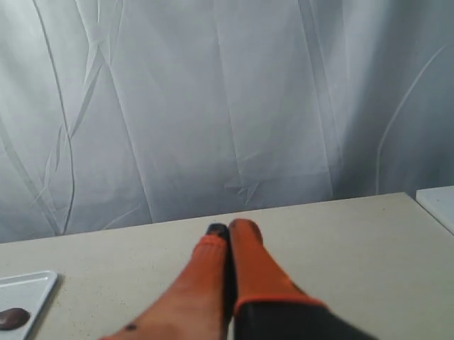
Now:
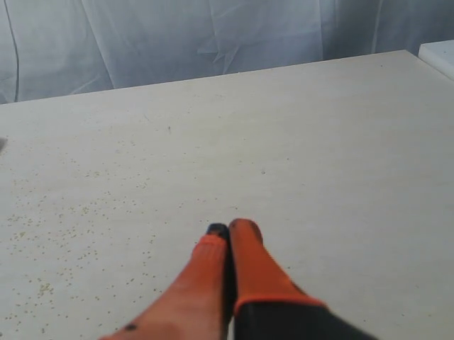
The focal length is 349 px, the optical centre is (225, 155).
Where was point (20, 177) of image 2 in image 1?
[78, 315]
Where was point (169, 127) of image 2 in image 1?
hidden
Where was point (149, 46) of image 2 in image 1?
[183, 182]
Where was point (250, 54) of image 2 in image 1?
[269, 188]
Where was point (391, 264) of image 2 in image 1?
out of view
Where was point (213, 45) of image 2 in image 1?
[237, 181]
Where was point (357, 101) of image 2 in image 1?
[363, 247]
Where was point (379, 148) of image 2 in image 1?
[383, 299]
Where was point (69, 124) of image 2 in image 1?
[117, 259]
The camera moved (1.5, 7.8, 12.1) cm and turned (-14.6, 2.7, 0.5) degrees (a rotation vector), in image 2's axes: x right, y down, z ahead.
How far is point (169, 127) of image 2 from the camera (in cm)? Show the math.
Same point in image 1: hidden, so can't triangulate
Depth by eye ≈ 53.2 cm
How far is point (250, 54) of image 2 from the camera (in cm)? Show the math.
Same point in image 1: (269, 188)
Lens distortion: small
Without the rotation = (269, 188) rotated by (14.6, -2.7, -0.5) degrees = (252, 98)
Disparity in y = 98 - 54 = 44 px
Pixels from centre = 98 - 155 = -57 px
Depth = (focal length · move down - pixels from centre · move ahead) / disparity = (349 · 7.8 - (-57) · 12.1) / 44 = (2722.2 - (-689.7)) / 44 = 3411.9 / 44 = 77.5 cm
